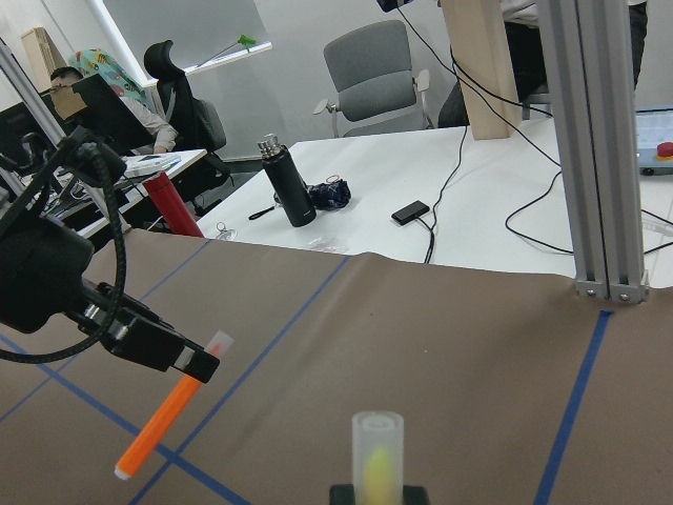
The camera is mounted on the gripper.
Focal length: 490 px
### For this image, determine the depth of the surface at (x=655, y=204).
31.4 inches

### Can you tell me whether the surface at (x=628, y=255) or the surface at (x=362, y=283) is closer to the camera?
the surface at (x=628, y=255)

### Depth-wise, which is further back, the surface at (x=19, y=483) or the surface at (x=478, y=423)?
the surface at (x=19, y=483)

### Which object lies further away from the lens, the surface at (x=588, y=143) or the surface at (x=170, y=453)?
the surface at (x=170, y=453)

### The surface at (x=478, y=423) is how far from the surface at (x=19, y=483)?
24.4 inches

